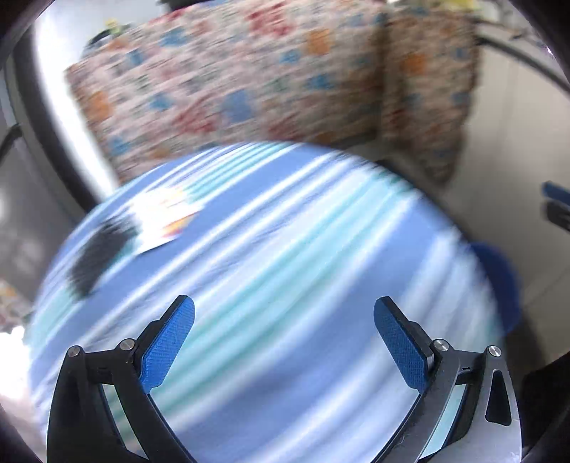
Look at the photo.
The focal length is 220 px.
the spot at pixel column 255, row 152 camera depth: 34.6 centimetres
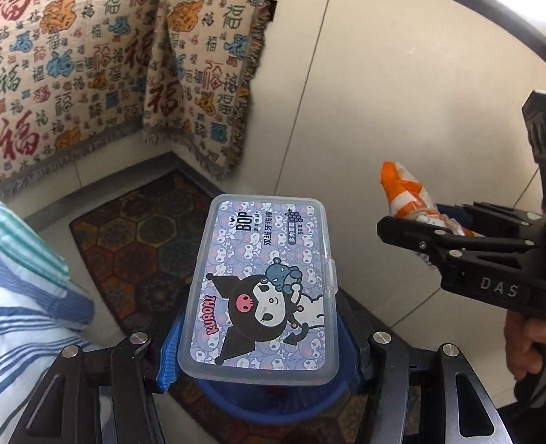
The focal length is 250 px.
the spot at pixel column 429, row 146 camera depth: 31.3 centimetres
